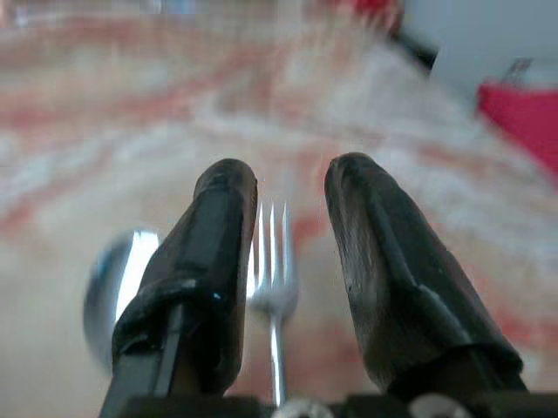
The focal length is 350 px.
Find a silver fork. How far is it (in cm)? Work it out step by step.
Pixel: (272, 289)
Endpoints: (249, 304), (296, 304)
Span in the image = 296 - 249 = 47 px
True span: about 2.0 cm
Distance = focal length * true span / span in the image = 350 * 2.0 / 47 = 14.9 cm
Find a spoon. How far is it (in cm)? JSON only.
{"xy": [119, 269], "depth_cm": 13.6}
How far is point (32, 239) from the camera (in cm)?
17.8
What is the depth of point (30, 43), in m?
0.396
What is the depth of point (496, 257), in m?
0.185
